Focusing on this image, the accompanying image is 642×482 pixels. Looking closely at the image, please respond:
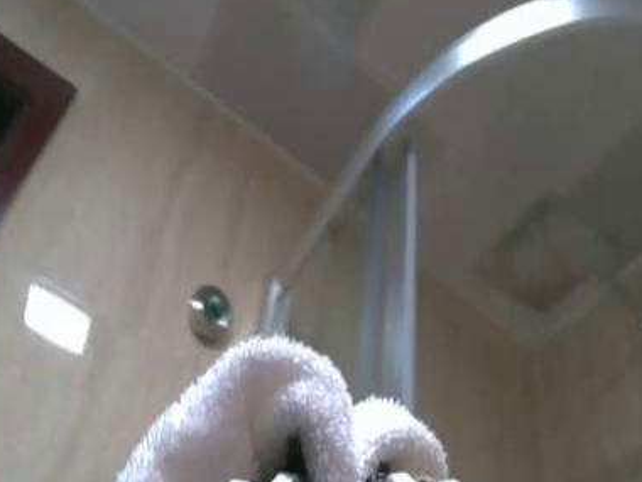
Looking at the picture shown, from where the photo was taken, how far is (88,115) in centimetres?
118.5

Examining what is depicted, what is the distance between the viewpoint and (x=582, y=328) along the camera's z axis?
5.264 feet

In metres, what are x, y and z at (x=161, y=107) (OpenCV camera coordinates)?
(-0.371, -0.233, 1.301)

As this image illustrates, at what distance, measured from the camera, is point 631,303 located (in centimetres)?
149.2

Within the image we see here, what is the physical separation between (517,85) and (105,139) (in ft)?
3.011

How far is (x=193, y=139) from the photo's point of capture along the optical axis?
1.312 metres

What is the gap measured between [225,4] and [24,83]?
0.437 meters

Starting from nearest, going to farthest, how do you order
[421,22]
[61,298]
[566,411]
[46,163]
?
1. [61,298]
2. [46,163]
3. [421,22]
4. [566,411]

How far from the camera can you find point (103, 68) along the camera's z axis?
126.0cm

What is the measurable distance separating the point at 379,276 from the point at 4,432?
605 millimetres

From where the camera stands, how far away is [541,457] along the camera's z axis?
4.948 ft

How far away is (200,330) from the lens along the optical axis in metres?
1.091

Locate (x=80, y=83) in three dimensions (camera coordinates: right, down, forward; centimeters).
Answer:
(-52.2, -25.5, 120.9)

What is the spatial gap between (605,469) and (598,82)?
27.24 inches

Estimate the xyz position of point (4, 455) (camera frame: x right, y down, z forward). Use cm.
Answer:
(-48.3, 24.5, 81.9)

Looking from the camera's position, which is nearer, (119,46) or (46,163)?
(46,163)

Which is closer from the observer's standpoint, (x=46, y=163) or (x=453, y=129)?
(x=46, y=163)

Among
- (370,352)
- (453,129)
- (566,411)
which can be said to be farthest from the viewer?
(566,411)

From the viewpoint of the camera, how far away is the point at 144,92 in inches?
50.89

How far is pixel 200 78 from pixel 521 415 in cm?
110.5

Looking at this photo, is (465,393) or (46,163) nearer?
(46,163)

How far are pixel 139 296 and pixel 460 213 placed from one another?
894 millimetres

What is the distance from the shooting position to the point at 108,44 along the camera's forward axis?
129.4cm
